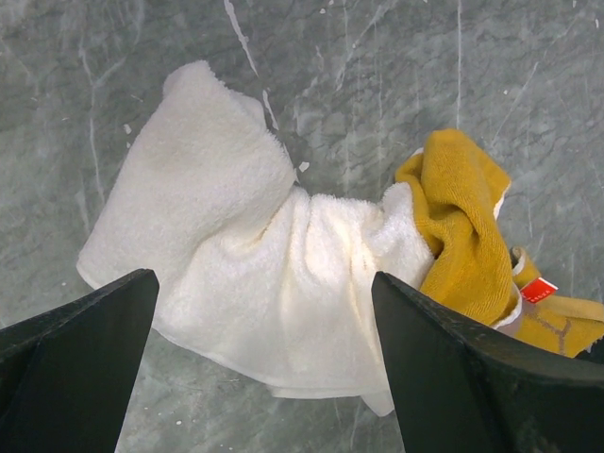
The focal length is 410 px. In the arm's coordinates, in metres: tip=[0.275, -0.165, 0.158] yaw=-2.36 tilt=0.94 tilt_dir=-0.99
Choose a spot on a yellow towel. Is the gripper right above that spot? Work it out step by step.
Yellow towel: pixel (456, 179)
Going straight down, the gripper lands at: (224, 260)
Error right in the picture ~ 0.151 m
Error up in the picture ~ 0.054 m
Picture right, in the arm's axes = (cos(yaw), sin(yaw)) = (cos(-2.36), sin(-2.36)) = (-0.710, -0.704)
Picture up, in the arm's axes = (-sin(yaw), cos(yaw)) = (0.704, -0.710)
Move = error right * picture right + error up * picture up = 0.151 * (-0.710, -0.704) + 0.054 * (0.704, -0.710) = (-0.069, -0.145) m
Target = tip + move = (0.275, -0.165) + (-0.069, -0.145) = (0.206, -0.310) m
Length of the move = sqrt((-0.069)**2 + (-0.145)**2) = 0.161 m
Lined up (within 0.02 m)? 0.161 >= 0.02, so no
